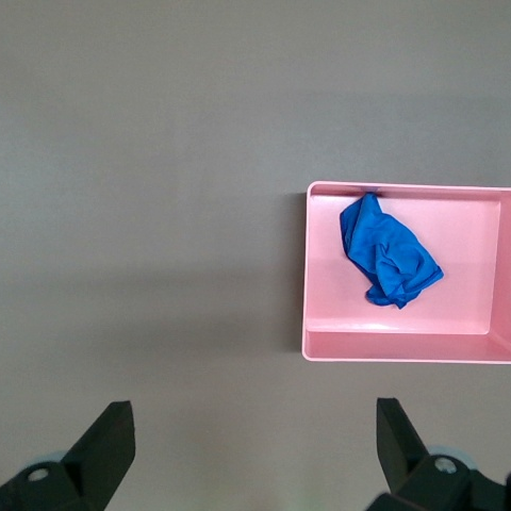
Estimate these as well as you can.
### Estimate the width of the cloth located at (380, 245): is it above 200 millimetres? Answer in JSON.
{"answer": false}

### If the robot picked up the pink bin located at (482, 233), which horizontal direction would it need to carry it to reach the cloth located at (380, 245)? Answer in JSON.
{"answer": "left"}

